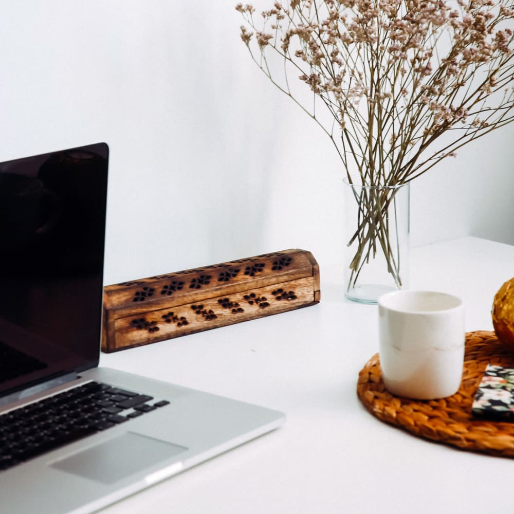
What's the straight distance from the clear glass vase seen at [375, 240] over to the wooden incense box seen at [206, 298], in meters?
0.223m
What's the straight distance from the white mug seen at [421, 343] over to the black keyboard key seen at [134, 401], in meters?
0.265m
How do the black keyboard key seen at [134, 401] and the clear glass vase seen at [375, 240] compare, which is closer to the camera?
The black keyboard key
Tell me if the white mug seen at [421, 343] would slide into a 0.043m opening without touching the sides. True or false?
False
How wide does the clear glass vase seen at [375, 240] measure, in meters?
0.075m
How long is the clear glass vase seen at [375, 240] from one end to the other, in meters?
0.141m
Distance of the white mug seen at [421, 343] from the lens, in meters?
1.037m
